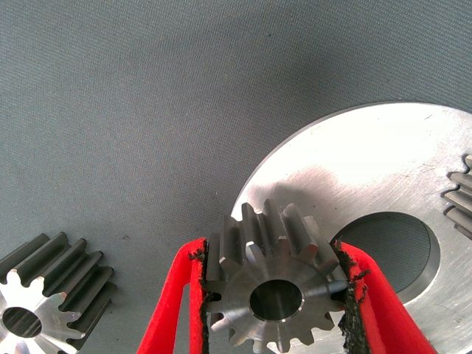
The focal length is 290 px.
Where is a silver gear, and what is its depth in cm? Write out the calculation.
Pixel: (273, 287)
Opposite edges: (206, 277), (344, 274)
Size in pixels = sqrt((344 - 206)**2 + (277 - 274)**2) = 138 px
True size ~ 3.8 cm
Depth = focal length * true size / size in pixels = 290 * 3.8 / 138 = 8.0 cm
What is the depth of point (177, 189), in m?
0.127
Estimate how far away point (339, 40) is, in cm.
10.6
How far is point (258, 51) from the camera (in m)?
0.108
